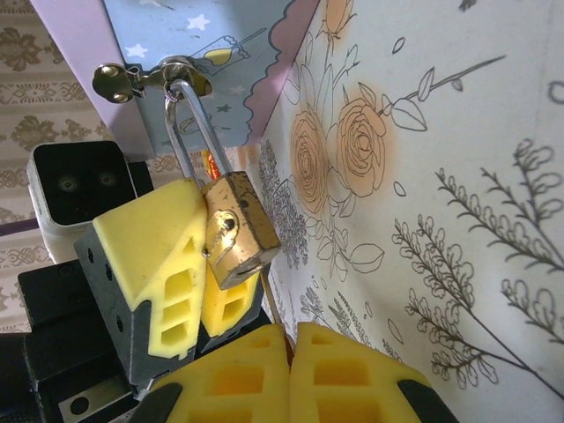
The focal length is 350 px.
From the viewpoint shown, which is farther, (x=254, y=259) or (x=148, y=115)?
(x=148, y=115)

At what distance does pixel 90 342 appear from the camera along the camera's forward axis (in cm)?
13.6

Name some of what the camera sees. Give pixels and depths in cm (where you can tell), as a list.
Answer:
- key [270,304]
- padlock [235,231]: 9.7 cm

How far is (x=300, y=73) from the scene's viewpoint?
12.5 centimetres

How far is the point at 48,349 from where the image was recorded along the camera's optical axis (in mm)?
129

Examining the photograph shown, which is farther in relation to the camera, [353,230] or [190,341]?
[190,341]

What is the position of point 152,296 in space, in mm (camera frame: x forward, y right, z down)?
(103, -40, 26)

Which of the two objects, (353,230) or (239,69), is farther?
(239,69)

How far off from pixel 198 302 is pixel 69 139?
0.635 m

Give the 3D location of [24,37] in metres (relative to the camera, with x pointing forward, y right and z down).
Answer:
(0.576, -0.440, -0.294)

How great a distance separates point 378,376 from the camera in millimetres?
64

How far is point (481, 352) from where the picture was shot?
0.198ft

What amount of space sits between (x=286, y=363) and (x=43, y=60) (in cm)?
72.6

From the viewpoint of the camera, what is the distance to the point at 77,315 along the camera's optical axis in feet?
0.455

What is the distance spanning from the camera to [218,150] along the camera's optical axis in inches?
4.26

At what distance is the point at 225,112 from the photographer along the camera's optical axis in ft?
0.523

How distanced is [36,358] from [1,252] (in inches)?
25.34

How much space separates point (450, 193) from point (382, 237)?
0.027 metres
